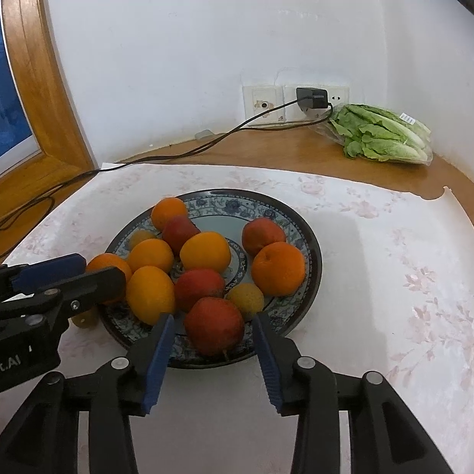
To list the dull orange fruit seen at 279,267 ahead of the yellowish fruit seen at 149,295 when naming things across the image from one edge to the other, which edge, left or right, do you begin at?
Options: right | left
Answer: right
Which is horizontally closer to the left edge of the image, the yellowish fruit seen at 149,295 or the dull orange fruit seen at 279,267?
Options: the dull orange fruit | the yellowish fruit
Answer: the yellowish fruit
